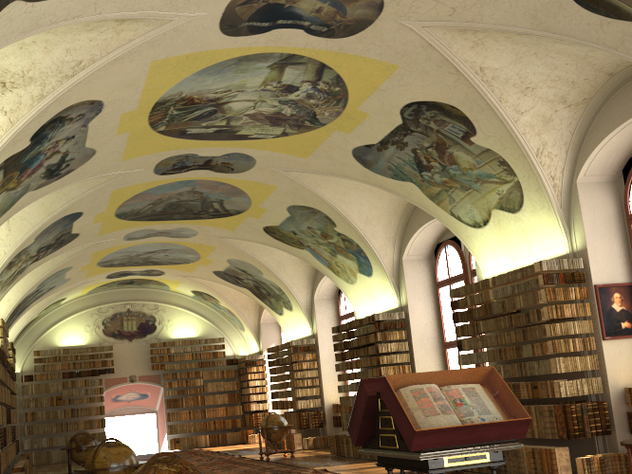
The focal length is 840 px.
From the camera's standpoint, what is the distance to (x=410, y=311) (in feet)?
74.8

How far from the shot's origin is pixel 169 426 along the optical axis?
36.7 m

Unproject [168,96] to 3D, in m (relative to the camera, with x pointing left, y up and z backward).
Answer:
(2.64, 2.52, -14.96)

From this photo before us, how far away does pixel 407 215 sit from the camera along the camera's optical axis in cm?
2249

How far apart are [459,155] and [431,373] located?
8681 millimetres

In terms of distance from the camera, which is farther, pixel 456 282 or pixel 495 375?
pixel 456 282

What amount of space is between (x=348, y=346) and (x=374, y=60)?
38.9 ft

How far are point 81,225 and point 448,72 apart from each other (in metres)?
12.2

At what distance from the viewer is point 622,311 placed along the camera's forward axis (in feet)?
50.7

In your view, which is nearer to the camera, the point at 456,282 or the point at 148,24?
the point at 148,24

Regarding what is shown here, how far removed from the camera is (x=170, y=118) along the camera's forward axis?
16.3m

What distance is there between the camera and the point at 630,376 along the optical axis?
15.2 metres

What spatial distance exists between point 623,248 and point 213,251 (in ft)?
55.2

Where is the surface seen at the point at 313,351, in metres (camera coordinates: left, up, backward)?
(0.09, -4.09, -30.05)

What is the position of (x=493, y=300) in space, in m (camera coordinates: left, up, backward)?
(-3.55, -1.27, -17.06)

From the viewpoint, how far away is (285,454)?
26.4 meters

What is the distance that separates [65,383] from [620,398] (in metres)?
26.5

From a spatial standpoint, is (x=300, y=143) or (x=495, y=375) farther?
(x=300, y=143)

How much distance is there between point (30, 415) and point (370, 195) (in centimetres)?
2087

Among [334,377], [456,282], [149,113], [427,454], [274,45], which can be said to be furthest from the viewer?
[334,377]

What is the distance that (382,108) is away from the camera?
1613cm

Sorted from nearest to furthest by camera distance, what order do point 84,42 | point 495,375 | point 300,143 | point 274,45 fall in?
point 495,375, point 84,42, point 274,45, point 300,143

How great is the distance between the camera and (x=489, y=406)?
841 centimetres
